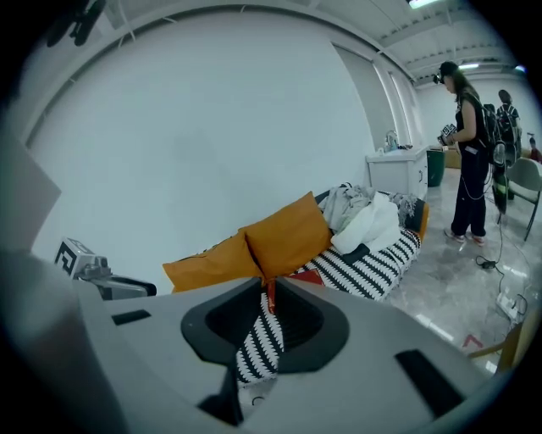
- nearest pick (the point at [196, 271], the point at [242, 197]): point at [196, 271]
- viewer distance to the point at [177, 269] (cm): 57.2
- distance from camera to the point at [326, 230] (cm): 78.2
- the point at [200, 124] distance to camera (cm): 59.8
